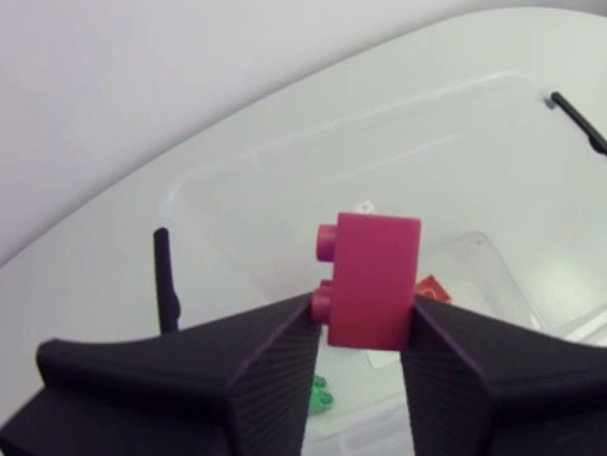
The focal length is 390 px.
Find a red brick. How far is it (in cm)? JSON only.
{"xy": [373, 276], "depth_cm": 9.7}
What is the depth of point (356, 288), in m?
0.097
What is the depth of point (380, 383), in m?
0.305
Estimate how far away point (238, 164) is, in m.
0.237
